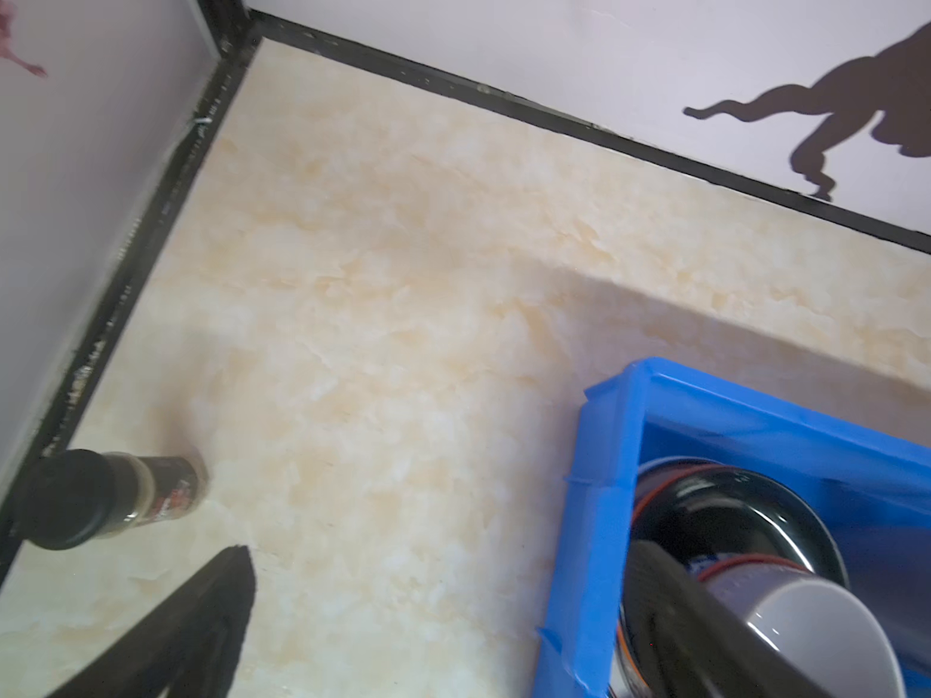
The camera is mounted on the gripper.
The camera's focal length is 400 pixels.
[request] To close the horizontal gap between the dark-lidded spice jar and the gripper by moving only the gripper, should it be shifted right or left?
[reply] left
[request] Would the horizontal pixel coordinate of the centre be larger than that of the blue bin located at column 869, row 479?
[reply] no
